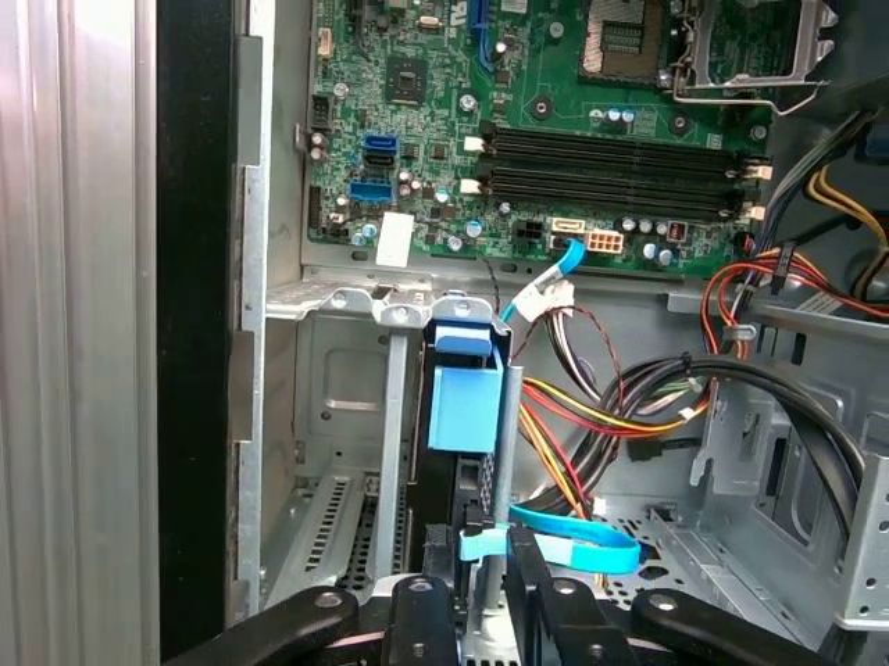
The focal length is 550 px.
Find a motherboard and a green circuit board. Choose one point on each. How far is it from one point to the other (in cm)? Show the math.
Motherboard: at (482, 128), depth ≈ 26.8 cm
Green circuit board: at (421, 42), depth ≈ 28.1 cm
Offset in the image plane ≈ 5.9 cm
Depth offset = 28.1 - 26.8 = 1.3 cm
Total distance = √(offset in the image plane² + depth offset²) = √(5.9² + 1.3²) = 6.0 cm
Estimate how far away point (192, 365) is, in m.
0.147
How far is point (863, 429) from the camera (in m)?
0.219
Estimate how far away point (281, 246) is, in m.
0.260
